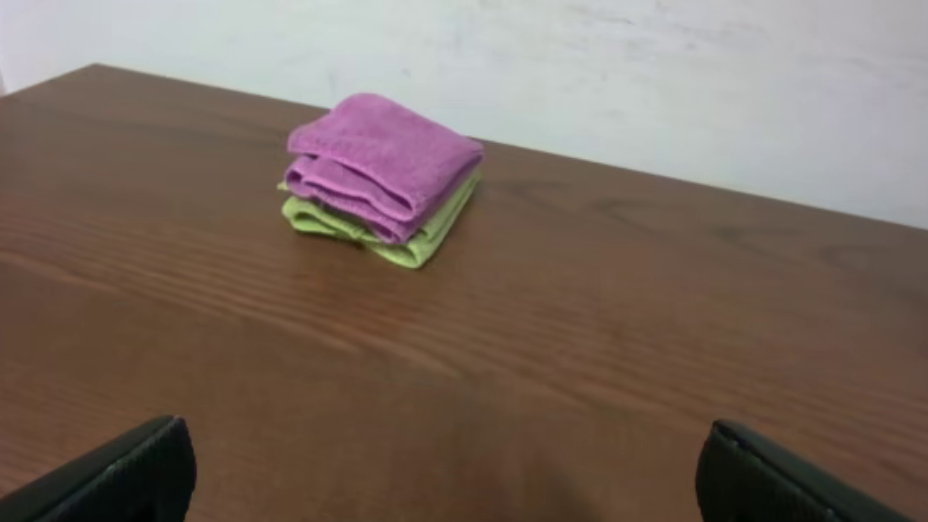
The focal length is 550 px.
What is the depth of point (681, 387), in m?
0.34
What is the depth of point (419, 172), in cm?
39.4
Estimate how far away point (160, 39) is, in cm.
67.9
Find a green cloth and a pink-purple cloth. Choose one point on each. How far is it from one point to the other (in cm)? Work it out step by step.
Green cloth: at (314, 219), depth ≈ 41.2 cm
Pink-purple cloth: at (382, 165), depth ≈ 38.3 cm
Offset across the image ≈ 6.5 cm
Depth offset = 41.2 - 38.3 = 2.9 cm
Distance = √(offset across the image² + depth offset²) = √(6.5² + 2.9²) = 7.1 cm
